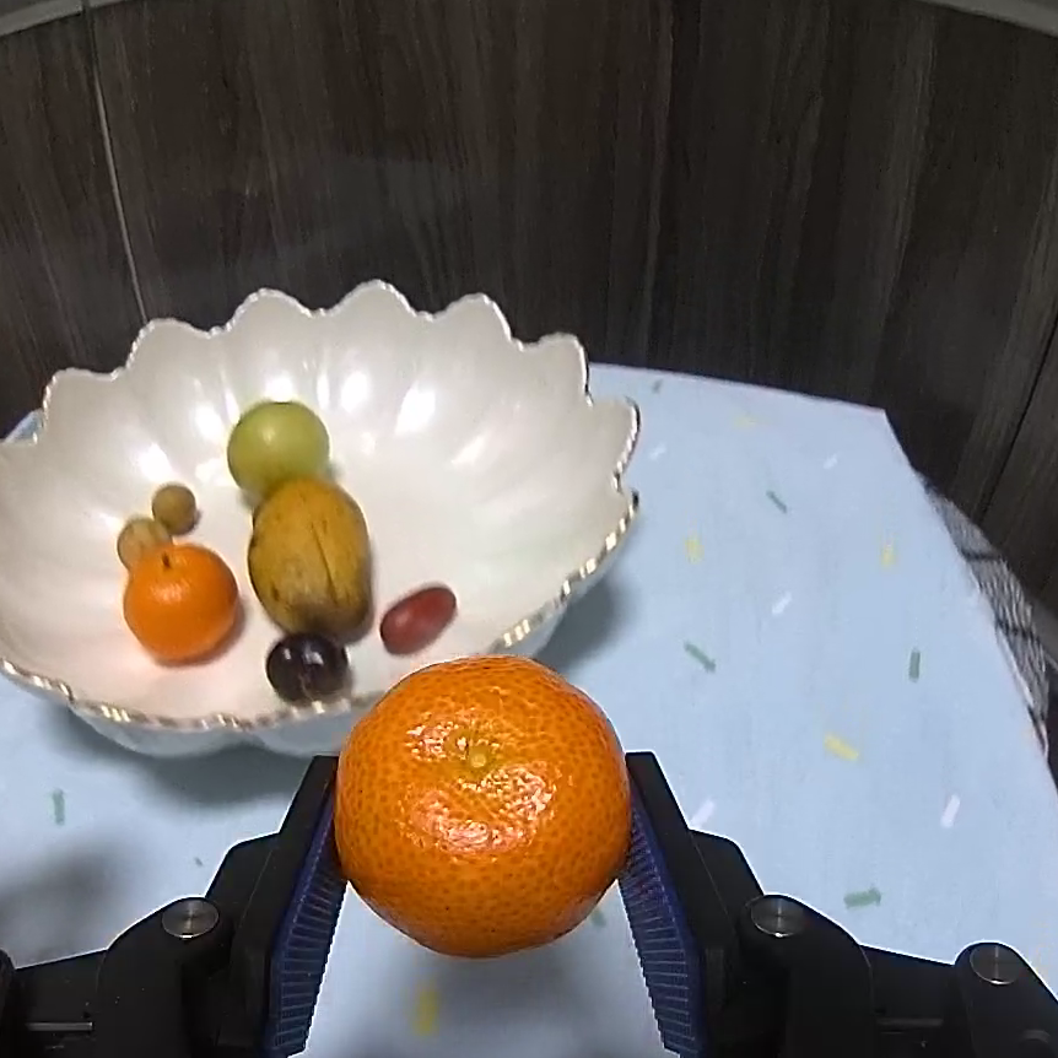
Prompt: To reach the orange at (485, 802), which is stationary, would the white scalloped bowl at (479, 458) move closer to the camera or farther from the camera?
Response: Closer.

Prompt: To get to the green round fruit at (281, 442) in this view, which way must the orange at (485, 802) slide, left or right?
Response: Left.

Prompt: Can you confirm whether the orange at (485, 802) is narrower than 10cm? (Y/N)
Response: Y.

Prompt: In comparison to the orange at (485, 802), how is the green round fruit at (281, 442) placed relative to the camera: closer or farther?
Response: Farther.

